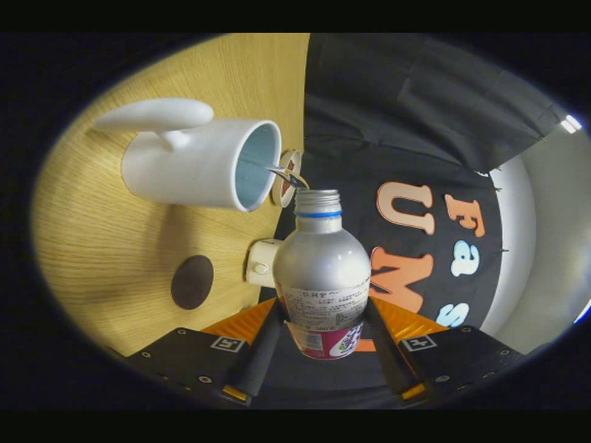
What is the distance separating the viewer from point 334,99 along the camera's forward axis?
0.659 metres

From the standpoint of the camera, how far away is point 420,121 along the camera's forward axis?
0.644 metres

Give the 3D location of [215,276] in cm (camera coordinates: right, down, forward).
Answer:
(-14.5, 11.0, 33.0)

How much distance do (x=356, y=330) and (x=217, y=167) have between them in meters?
0.157

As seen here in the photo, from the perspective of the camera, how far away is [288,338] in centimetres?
68.4

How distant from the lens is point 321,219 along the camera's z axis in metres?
0.110

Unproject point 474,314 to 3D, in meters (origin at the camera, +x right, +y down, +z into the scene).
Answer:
(0.886, 0.538, 0.594)

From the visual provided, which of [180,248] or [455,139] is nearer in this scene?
[180,248]

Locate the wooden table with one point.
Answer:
[104,258]

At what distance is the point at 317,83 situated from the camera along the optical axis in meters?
0.594

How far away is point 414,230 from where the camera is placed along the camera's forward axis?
75.2 centimetres

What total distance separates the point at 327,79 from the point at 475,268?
116.5 cm

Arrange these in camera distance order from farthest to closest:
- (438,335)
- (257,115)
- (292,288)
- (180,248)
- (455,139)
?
(455,139), (257,115), (180,248), (292,288), (438,335)

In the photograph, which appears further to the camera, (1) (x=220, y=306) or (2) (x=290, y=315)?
(1) (x=220, y=306)

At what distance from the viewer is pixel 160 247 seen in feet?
0.596

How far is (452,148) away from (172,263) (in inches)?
45.29

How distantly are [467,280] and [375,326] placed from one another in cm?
96.6

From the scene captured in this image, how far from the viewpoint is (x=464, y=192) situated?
75.7cm
